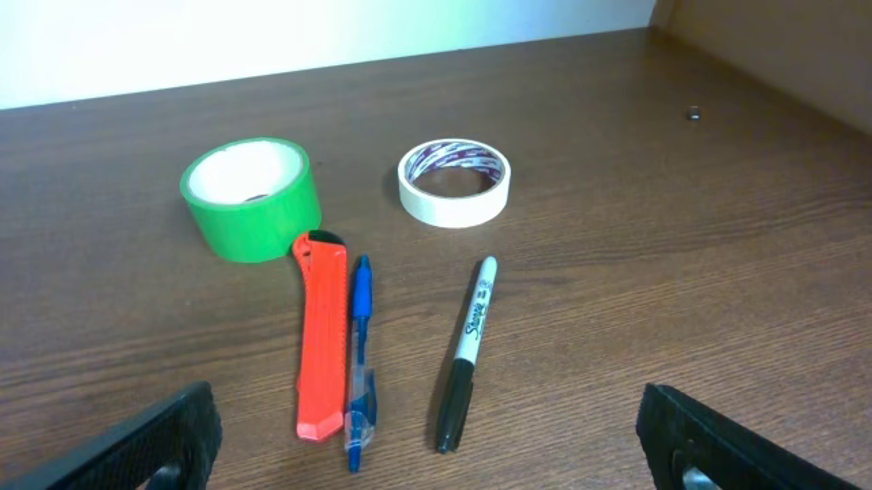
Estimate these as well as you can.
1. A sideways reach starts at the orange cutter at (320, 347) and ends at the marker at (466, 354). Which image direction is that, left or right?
right
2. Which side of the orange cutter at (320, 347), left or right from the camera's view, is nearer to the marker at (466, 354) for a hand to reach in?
right
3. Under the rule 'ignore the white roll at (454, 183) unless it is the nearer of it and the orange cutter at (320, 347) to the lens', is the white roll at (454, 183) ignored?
yes
